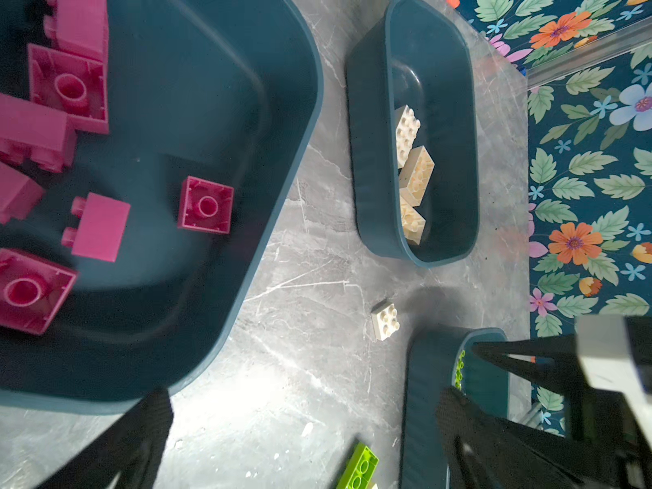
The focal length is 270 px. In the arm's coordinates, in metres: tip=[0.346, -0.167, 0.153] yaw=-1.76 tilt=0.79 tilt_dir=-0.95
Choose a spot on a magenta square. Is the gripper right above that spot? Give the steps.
Magenta square: at (19, 292)
Where the gripper would land: (199, 331)
Gap right in the picture ≈ -0.094 m
Gap up in the picture ≈ 0.034 m
Picture right, in the arm's axes = (cos(yaw), sin(yaw)) = (cos(-1.76), sin(-1.76)) = (-0.188, -0.982)
Picture up, in the arm's axes = (-sin(yaw), cos(yaw)) = (0.982, -0.188)
Move = gap right × picture right + gap up × picture up = -0.094 × (-0.188, -0.982) + 0.034 × (0.982, -0.188) = (0.051, 0.086) m
New position = tip + move = (0.346, -0.167) + (0.051, 0.086) = (0.397, -0.081) m
Length of the move = √(0.051² + 0.086²) = 0.100 m
Lined up (within 0.02 m)? 0.100 ≥ 0.02, so no
